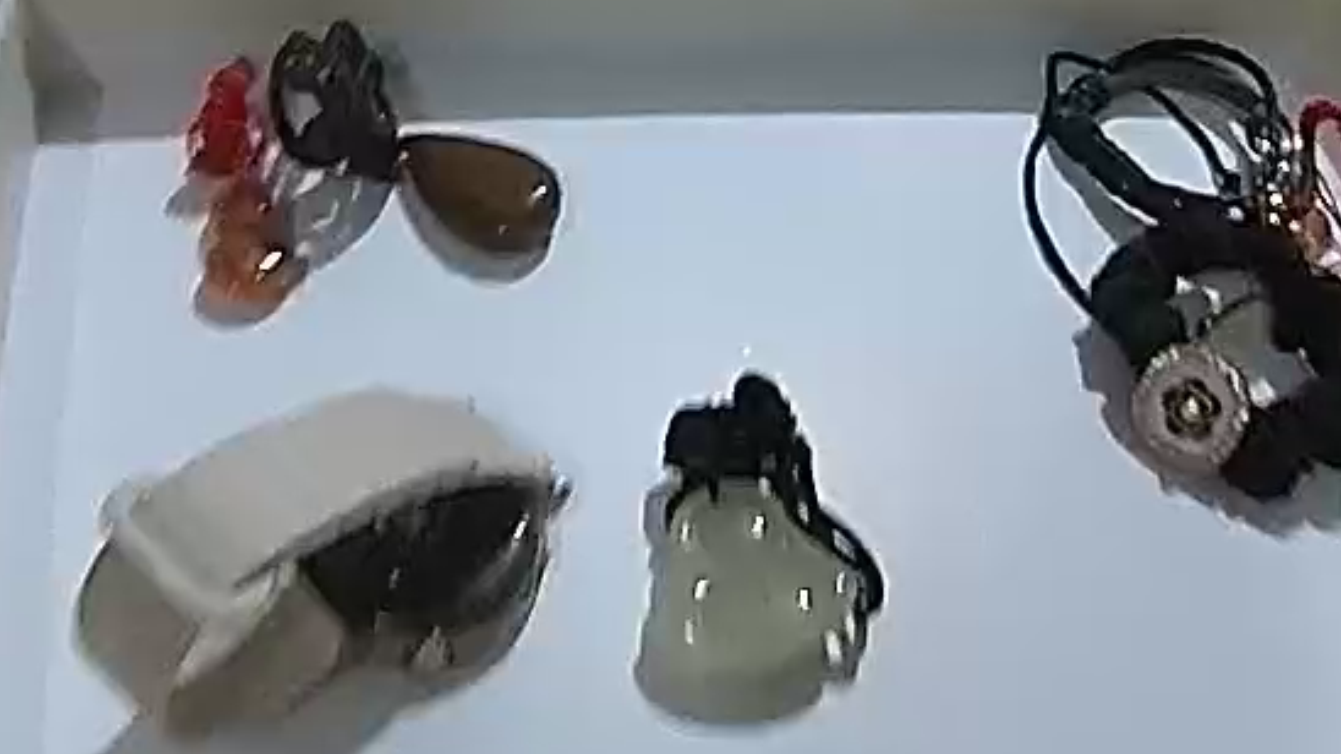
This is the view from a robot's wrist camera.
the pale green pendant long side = 5.8 cm
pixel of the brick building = not in view
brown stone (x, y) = column 483, row 201
